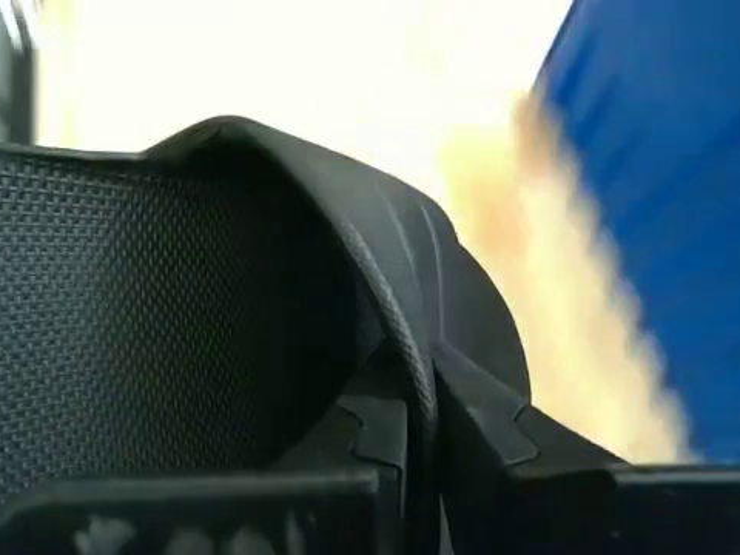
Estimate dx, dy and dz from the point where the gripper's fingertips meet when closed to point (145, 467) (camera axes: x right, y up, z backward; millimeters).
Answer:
(-68, -29, -17)

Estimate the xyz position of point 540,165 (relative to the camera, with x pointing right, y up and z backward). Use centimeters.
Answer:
(11.2, 7.4, -33.0)

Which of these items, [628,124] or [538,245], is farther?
[538,245]

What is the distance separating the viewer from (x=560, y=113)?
309mm

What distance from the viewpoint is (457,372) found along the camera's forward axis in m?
0.088

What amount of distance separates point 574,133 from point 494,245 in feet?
0.269

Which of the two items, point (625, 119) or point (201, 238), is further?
point (625, 119)

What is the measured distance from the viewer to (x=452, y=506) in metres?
0.083

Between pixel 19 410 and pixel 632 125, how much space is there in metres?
0.267

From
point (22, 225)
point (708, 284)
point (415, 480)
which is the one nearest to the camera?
point (415, 480)

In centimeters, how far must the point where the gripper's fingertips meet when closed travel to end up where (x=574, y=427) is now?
18.8

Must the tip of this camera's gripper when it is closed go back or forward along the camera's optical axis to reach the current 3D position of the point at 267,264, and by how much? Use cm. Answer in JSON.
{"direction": "forward", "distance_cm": 3.0}

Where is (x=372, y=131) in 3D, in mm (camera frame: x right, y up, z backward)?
(1, 96, -332)

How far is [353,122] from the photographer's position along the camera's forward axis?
0.335m

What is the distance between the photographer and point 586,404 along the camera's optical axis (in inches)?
10.45

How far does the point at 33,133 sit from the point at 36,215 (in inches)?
9.75

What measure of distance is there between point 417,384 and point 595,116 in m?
0.247

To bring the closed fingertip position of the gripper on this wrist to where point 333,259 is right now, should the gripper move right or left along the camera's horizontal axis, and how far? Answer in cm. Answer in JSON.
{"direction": "left", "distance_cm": 2.3}

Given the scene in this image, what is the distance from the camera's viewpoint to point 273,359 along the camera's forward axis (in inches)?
5.49

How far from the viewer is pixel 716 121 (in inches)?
7.61

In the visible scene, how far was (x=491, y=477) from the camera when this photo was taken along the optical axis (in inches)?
2.57

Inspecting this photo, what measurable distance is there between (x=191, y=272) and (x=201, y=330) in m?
0.015

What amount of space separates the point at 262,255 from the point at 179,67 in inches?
10.55

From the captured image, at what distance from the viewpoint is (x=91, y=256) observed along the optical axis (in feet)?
0.399

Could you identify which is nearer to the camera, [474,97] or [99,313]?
[99,313]

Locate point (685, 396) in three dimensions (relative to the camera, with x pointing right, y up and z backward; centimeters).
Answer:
(15.6, -5.9, -24.6)

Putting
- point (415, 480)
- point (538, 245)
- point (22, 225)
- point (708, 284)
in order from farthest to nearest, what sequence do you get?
point (538, 245) → point (708, 284) → point (22, 225) → point (415, 480)
